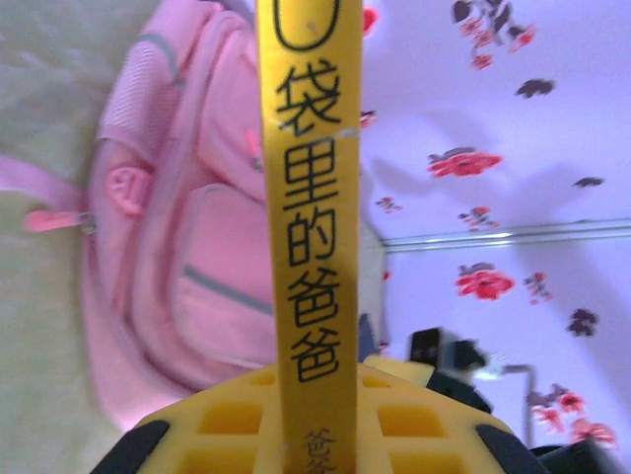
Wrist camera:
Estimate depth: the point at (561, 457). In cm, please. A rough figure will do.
26 centimetres.
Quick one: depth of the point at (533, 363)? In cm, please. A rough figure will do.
75 centimetres.
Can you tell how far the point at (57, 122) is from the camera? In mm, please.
275 millimetres.
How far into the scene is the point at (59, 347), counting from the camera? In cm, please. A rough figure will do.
26 centimetres.
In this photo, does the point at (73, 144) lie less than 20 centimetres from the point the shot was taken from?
No.
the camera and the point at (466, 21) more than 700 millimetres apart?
No.
